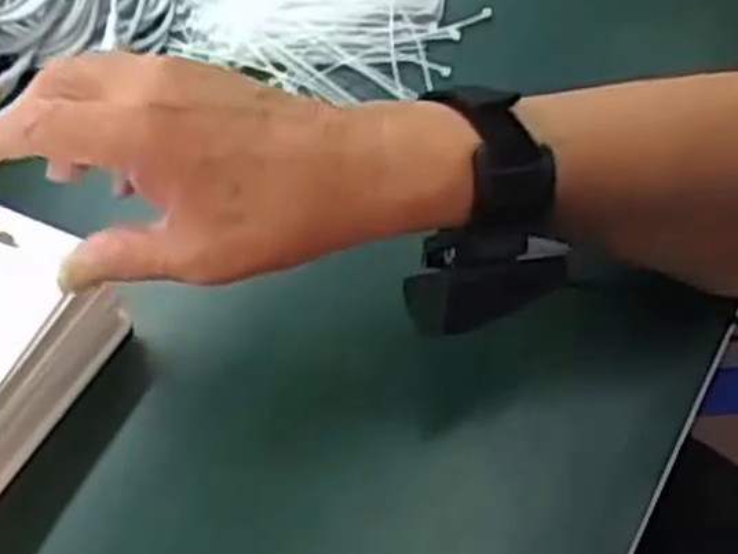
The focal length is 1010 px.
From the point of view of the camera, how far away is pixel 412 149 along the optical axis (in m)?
0.40

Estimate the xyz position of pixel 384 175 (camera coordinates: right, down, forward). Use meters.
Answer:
(0.006, -0.039, 0.394)

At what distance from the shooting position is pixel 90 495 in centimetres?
44.8

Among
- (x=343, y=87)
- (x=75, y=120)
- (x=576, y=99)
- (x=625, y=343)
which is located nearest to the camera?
(x=75, y=120)

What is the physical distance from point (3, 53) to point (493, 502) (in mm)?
378

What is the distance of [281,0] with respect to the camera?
0.60 meters

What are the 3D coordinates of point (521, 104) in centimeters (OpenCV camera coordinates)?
(6.1, -6.8, 41.4)

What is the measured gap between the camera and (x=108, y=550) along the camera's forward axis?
433mm

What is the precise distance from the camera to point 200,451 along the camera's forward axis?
1.516 ft

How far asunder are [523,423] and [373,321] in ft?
0.29

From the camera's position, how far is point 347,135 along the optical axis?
0.40 meters

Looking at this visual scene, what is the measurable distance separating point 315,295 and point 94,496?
0.482 ft

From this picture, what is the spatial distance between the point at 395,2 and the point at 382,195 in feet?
0.80

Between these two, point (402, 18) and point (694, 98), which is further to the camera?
point (402, 18)

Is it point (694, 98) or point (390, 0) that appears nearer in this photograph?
point (694, 98)

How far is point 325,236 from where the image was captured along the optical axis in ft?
1.31

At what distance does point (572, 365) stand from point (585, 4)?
22.4 centimetres

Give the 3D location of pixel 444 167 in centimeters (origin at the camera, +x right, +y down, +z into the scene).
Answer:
(2.9, -4.2, 39.9)

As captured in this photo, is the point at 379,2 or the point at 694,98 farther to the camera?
the point at 379,2

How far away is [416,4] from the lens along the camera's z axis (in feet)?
1.98

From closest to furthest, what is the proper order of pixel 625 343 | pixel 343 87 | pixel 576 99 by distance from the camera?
pixel 576 99, pixel 625 343, pixel 343 87

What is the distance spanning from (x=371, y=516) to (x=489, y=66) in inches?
11.15

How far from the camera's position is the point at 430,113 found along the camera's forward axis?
16.24 inches
